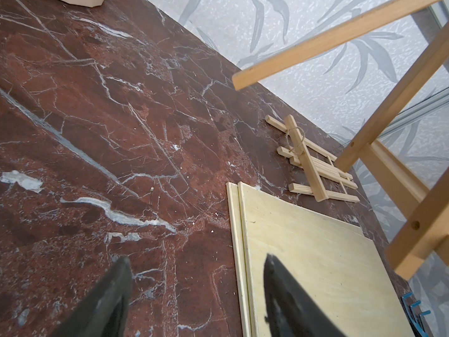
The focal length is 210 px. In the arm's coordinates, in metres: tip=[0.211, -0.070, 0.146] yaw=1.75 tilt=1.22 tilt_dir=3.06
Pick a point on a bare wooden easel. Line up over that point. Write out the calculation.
Bare wooden easel: at (435, 230)
Where the gripper would land: (104, 295)
Error right in the picture: about 0.189 m
Error up in the picture: about 0.035 m
Picture right, in the arm's axes = (cos(yaw), sin(yaw)) = (cos(1.75), sin(1.75)) = (-0.178, 0.984)
Picture up, in the arm's axes = (-sin(yaw), cos(yaw)) = (-0.984, -0.178)
Move = error right * picture right + error up * picture up = 0.189 * (-0.178, 0.984) + 0.035 * (-0.984, -0.178) = (-0.068, 0.180) m
New position = tip + move = (0.211, -0.070) + (-0.068, 0.180) = (0.143, 0.110) m
Length of the move = sqrt((-0.068)^2 + 0.180^2) = 0.192 m
Lined up to begin with (within 0.02 m)? 0.192 >= 0.02, so no
